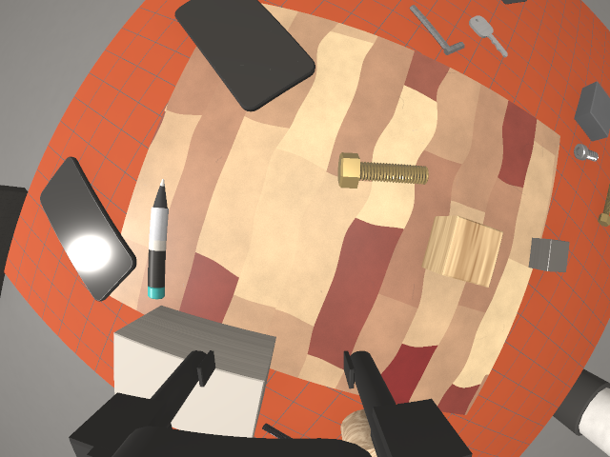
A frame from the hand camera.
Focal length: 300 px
- Estimate the distance between the camera and the cylinder at (357, 431).
[A] 405 millimetres
[B] 222 millimetres
- B
- how far away is the bolt at (376, 171) from the camera in this shot
[A] 546 millimetres
[B] 231 millimetres
[C] 355 millimetres
[D] 840 millimetres
- B
- Which lies at a shorter distance from the camera: point (152, 366) or the phone at (87, 230)?
[A] the phone at (87, 230)
[B] point (152, 366)
- B
- I'd like the distance from the camera to the marker at (157, 245).
[A] 527 millimetres
[B] 237 millimetres
[C] 353 millimetres
- B
- How much distance separates the camera from the block at (228, 386)?
[A] 173 millimetres
[B] 18 millimetres
[C] 81 millimetres
[D] 38 millimetres
- A
- Can you tell how far point (234, 224) is from the camera?
[A] 147 millimetres
[B] 428 millimetres
[C] 251 millimetres
- C
